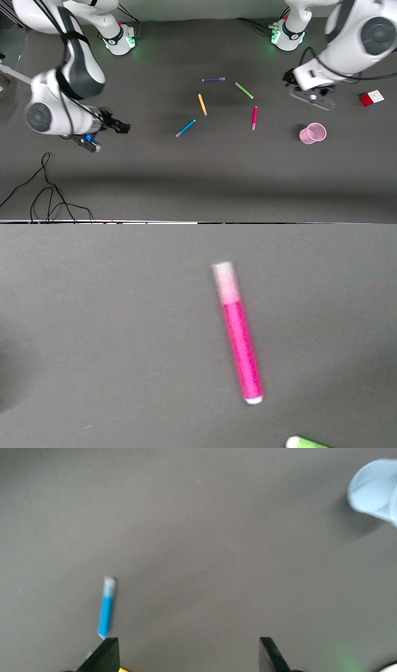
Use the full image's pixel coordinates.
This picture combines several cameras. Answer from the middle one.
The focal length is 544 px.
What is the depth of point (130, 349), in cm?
50.0
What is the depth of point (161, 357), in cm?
50.4
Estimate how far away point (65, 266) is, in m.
0.475
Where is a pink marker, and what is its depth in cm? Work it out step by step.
Pixel: (235, 330)
Edges: (222, 263), (255, 403)
Span in pixels = sqrt((255 - 222)^2 + (403 - 263)^2) = 144 px
Real span: about 13.2 cm
Depth = focal length * real span / span in pixels = 544 * 13.2 / 144 = 49.9 cm
